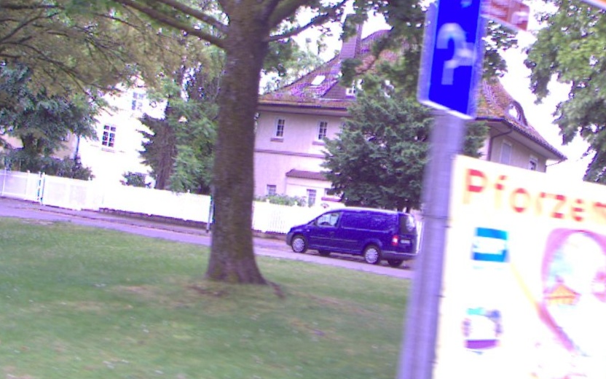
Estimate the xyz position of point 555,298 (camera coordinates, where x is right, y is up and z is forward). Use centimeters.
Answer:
(184, -76, 501)

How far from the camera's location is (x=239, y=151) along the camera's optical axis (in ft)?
35.6

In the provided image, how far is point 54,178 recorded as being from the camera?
42096 millimetres

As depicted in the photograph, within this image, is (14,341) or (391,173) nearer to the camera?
(14,341)

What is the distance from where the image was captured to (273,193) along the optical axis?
1657 inches

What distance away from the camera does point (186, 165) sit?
112 ft

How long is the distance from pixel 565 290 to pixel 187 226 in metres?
30.9

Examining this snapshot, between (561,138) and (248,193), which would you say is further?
(561,138)

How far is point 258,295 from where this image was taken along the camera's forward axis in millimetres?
10252

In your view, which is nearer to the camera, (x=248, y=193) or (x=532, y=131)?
(x=248, y=193)

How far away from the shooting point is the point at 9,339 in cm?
704

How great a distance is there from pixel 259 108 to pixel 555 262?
6.85 metres

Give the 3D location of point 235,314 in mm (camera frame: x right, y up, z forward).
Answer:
(-835, -1535, 9269)

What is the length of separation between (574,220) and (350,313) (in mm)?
5242

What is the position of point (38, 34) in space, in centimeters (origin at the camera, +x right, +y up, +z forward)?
(-667, 377, 2024)

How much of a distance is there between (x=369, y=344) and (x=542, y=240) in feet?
11.3

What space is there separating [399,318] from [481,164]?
573 cm

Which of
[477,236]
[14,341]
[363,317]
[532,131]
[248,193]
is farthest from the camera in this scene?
[532,131]

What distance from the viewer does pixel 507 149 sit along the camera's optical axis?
3652 cm

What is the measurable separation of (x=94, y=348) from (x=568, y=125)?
2310 cm

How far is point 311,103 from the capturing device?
40.3 metres

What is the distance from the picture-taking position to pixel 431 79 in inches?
160

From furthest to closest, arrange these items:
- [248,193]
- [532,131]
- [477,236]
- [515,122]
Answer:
[532,131], [515,122], [248,193], [477,236]
